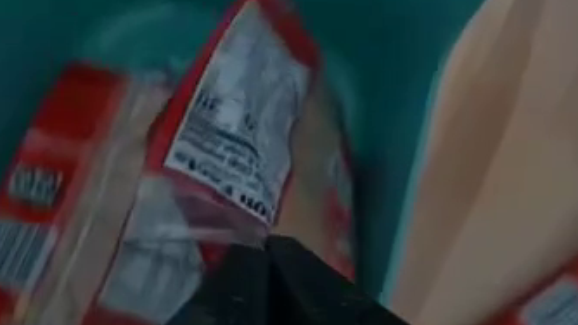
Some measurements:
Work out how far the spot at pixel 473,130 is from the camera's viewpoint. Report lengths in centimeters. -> 29.9 centimeters
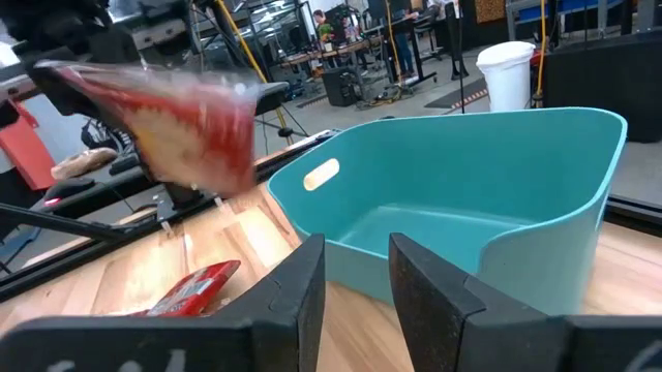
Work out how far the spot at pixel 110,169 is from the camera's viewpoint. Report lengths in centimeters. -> 90.5 centimeters
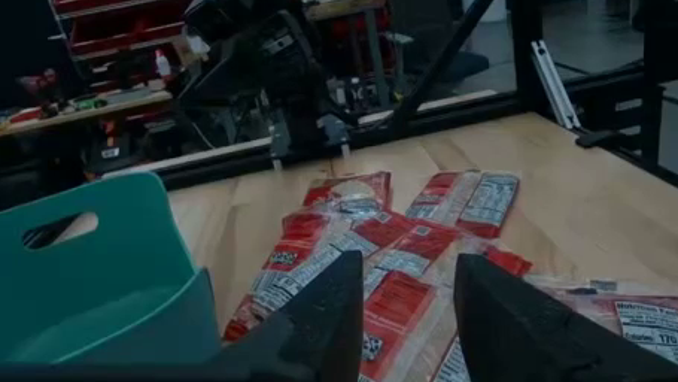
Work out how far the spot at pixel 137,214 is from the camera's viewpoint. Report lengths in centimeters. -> 44.8 centimeters
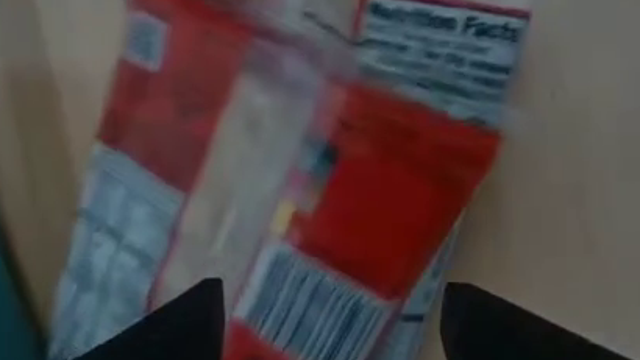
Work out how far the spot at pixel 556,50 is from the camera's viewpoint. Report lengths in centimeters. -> 14.1 centimeters
